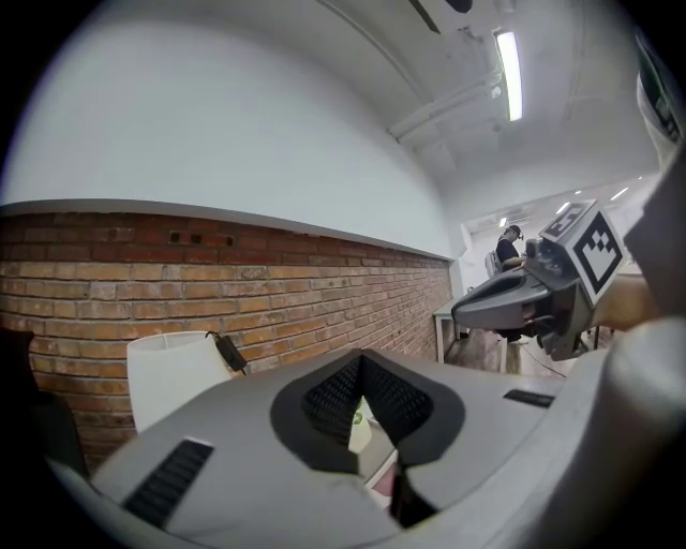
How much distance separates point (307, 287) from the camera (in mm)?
712

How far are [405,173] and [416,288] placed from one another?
1.168 metres

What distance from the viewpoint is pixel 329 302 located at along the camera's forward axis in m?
0.788

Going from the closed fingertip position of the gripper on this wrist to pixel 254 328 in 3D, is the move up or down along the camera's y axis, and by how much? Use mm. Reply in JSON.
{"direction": "down", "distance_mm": 151}

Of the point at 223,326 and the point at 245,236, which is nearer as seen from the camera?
the point at 223,326

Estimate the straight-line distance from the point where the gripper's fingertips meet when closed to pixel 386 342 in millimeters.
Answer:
1092

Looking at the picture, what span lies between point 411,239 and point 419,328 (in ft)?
2.926

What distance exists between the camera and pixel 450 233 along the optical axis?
2.472 meters

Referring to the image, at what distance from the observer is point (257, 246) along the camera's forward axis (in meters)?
0.578

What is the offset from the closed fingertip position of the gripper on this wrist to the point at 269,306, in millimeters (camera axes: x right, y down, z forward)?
(-313, 77, 467)

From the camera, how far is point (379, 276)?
1.130 m

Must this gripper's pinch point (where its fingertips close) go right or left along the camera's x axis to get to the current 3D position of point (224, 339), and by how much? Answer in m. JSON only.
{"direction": "left", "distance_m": 0.207}

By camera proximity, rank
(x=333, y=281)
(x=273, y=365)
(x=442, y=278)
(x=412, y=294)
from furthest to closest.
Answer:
(x=442, y=278) → (x=412, y=294) → (x=333, y=281) → (x=273, y=365)

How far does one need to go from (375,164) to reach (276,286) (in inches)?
40.55

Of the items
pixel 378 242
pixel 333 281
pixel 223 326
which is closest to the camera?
pixel 223 326

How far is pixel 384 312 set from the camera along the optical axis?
110.0cm

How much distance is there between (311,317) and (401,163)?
5.292 feet

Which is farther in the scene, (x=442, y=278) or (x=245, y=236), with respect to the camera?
(x=442, y=278)

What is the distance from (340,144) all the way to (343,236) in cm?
54.9

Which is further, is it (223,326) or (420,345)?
(420,345)

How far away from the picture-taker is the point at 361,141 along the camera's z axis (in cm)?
94.0

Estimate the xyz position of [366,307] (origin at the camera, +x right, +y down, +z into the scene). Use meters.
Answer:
(0.104, 0.215, 0.975)

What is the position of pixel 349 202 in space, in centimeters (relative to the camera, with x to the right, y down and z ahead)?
(0.4, -34.7, 76.2)

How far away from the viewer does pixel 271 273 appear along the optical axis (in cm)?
60.5

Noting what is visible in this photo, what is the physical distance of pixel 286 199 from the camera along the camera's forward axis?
1.723ft

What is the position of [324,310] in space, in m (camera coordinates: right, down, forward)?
(-0.119, 0.183, 0.759)
